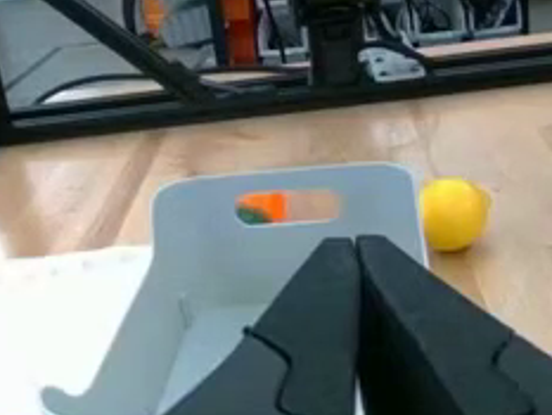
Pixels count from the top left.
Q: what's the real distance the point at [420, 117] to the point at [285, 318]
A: Roughly 25.1 inches in a straight line.
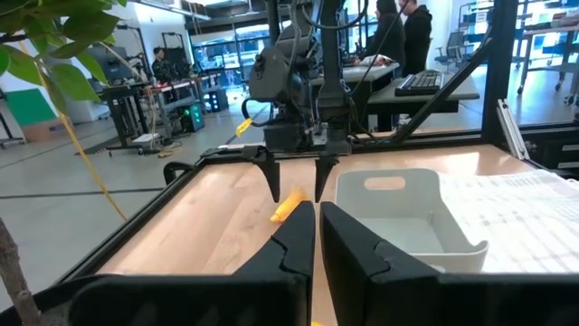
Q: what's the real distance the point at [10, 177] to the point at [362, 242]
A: Roughly 211.4 inches in a straight line.
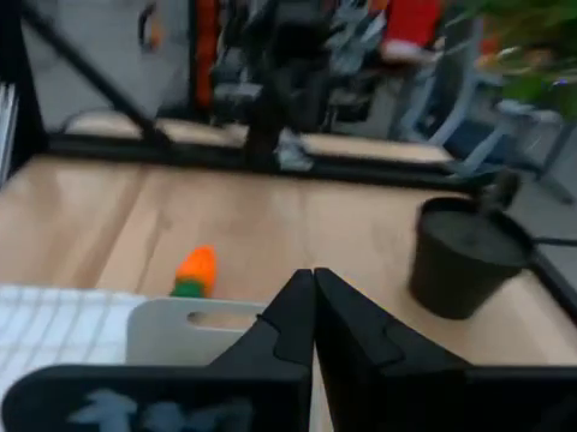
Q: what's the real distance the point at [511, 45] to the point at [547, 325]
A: Roughly 12.7 inches in a straight line.
